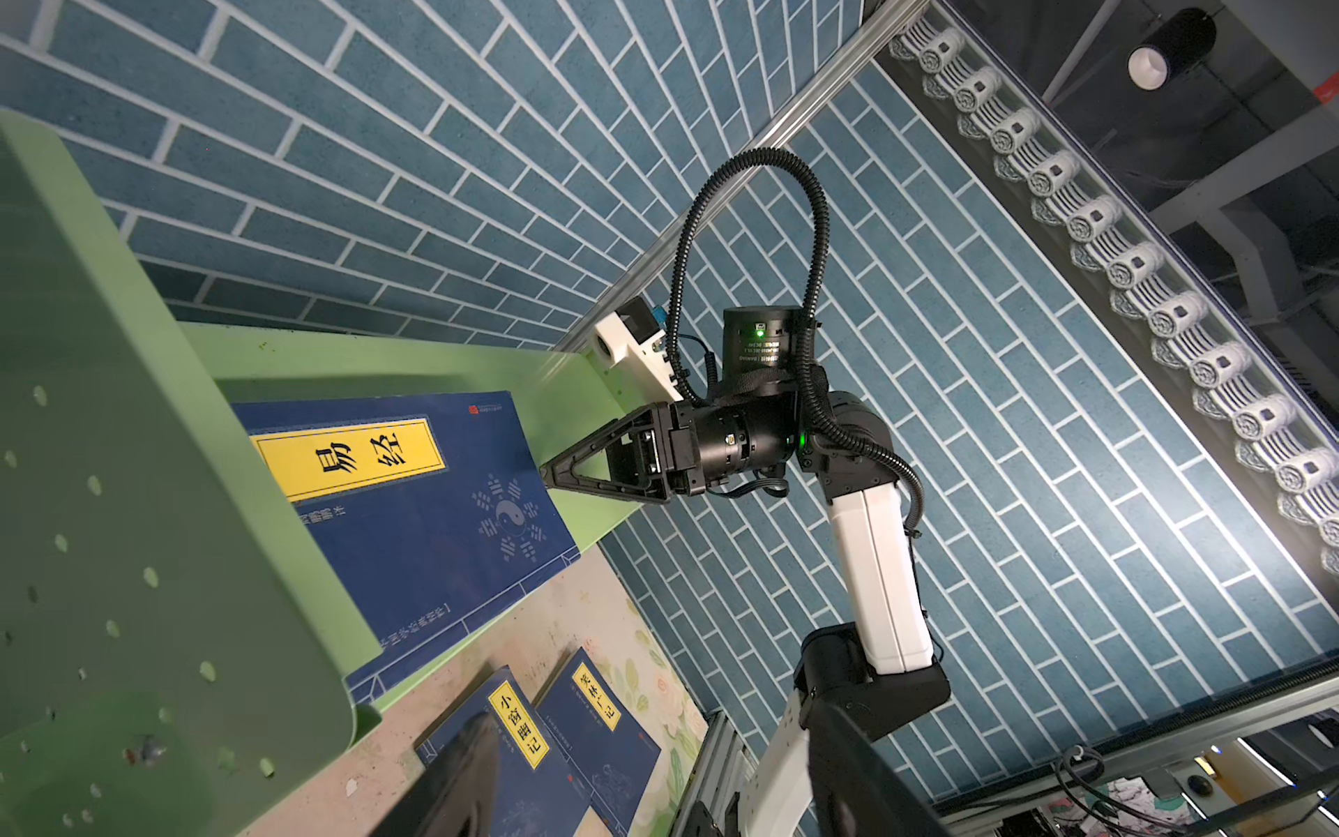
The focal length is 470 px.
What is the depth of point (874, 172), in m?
0.735
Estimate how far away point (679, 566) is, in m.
0.924
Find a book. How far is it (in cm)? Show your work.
Pixel: (611, 751)
Edges: (551, 680), (641, 797)
Span in the image = √((641 - 551)² + (797 - 680)²) = 148 px
Actual span ≈ 19.2 cm
Depth = focal length × actual span / span in the image = 470 × 19.2 / 148 = 61.0 cm
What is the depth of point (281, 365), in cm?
25.3
